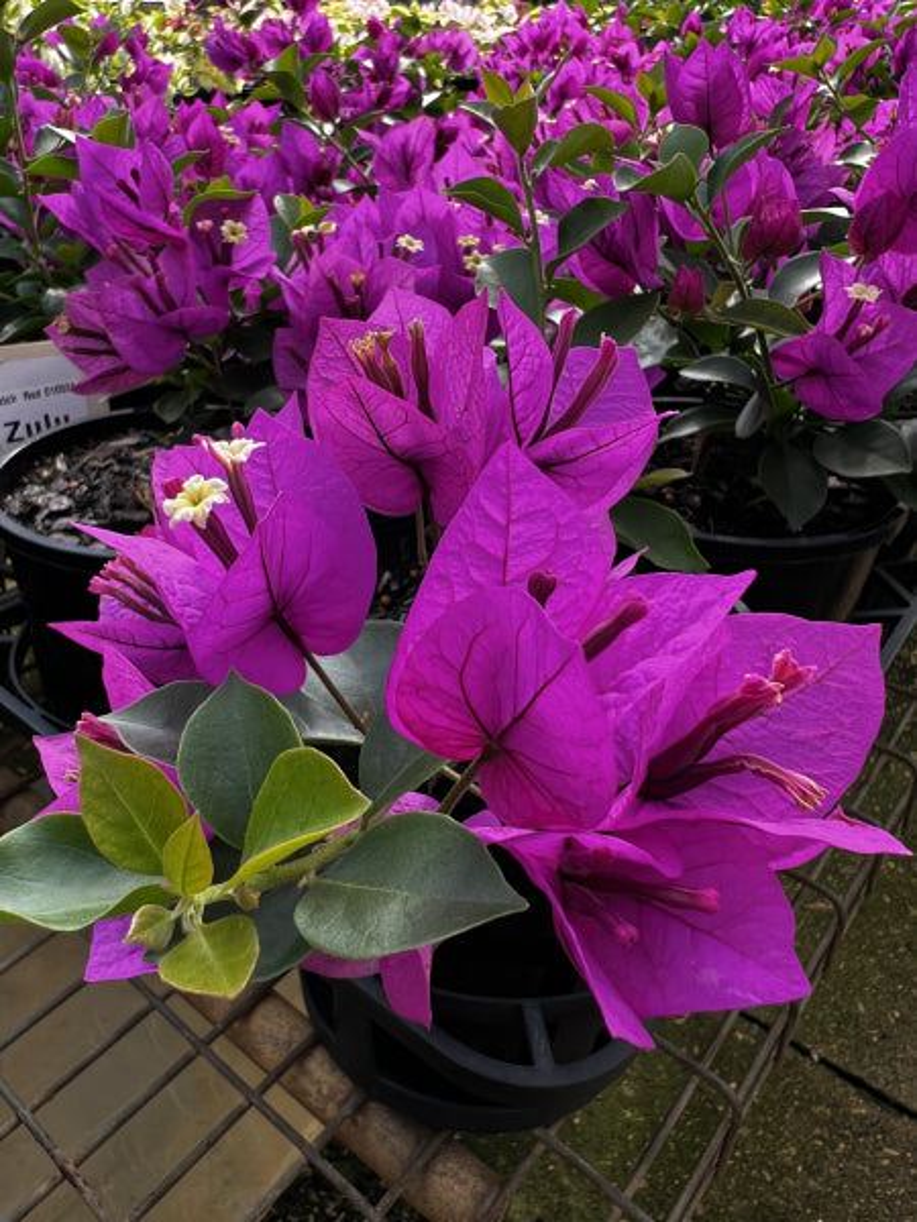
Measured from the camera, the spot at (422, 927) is 44.8 centimeters away.
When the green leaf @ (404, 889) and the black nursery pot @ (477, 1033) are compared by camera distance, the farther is the black nursery pot.
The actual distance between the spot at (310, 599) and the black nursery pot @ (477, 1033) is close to 25.2 centimeters.
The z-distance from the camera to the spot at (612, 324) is 81.5 centimeters.
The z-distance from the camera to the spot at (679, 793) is 50.1 centimeters.
